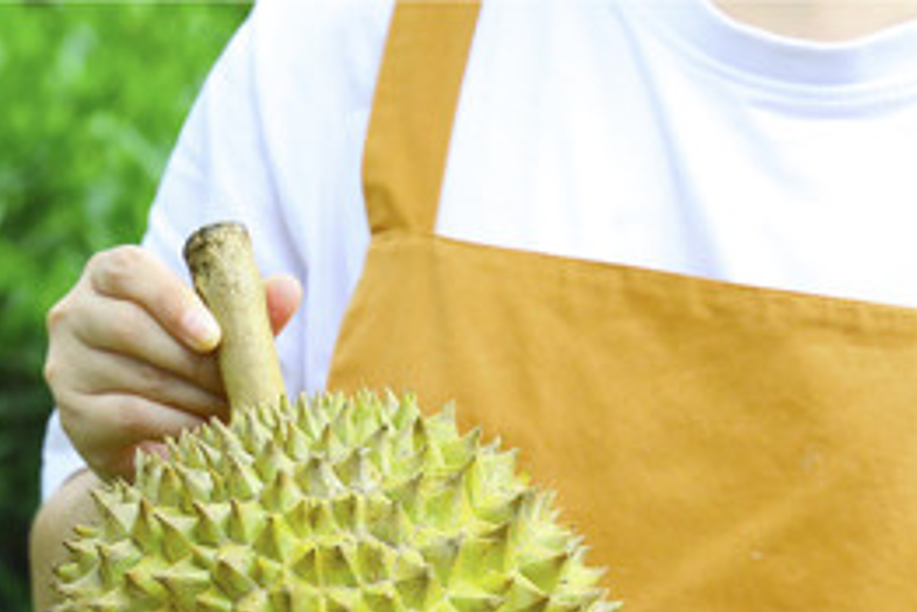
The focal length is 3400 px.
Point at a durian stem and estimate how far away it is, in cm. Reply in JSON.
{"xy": [236, 312], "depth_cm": 126.4}
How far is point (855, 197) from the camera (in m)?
1.34
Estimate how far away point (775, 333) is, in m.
1.33
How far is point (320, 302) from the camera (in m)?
1.45
